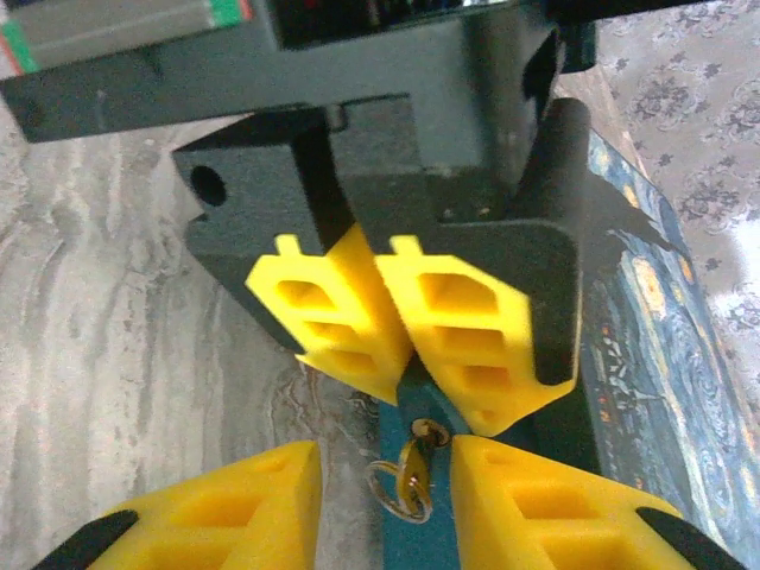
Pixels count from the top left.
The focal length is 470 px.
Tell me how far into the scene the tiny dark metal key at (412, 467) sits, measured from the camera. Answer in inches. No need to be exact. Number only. 4
